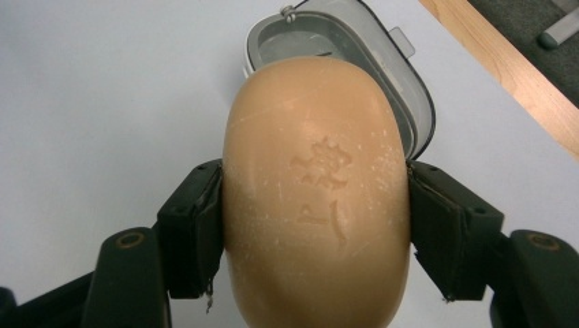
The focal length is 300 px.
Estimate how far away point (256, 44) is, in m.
0.184
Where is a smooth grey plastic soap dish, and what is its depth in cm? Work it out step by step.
Location: (381, 52)
Opposite edges: (265, 19), (432, 103)
Size in pixels = √((432 - 265)² + (103 - 19)²) = 187 px
Physical size ≈ 11.8 cm
Distance from the camera = focal length · physical size / size in pixels = 300 · 11.8 / 187 = 18.9 cm
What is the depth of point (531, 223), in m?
0.217
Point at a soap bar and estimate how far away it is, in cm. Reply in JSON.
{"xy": [317, 190], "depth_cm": 7.4}
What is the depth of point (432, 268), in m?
0.078
